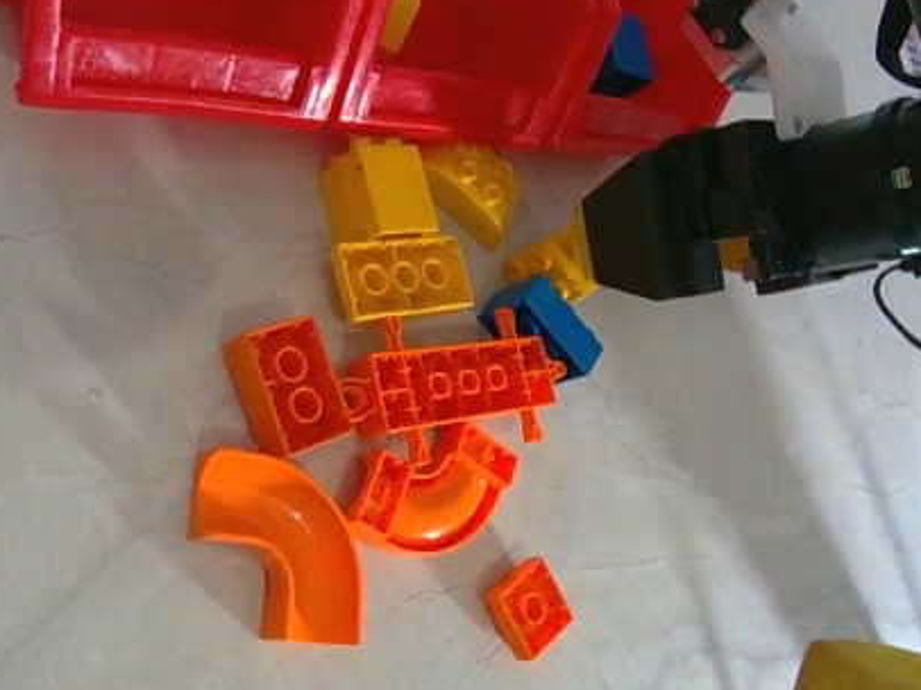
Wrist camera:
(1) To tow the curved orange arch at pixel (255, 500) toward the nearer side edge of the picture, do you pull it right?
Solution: no
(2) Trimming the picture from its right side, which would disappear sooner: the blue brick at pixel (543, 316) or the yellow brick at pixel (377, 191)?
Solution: the blue brick
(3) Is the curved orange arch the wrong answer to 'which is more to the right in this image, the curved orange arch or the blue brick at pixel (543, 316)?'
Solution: yes
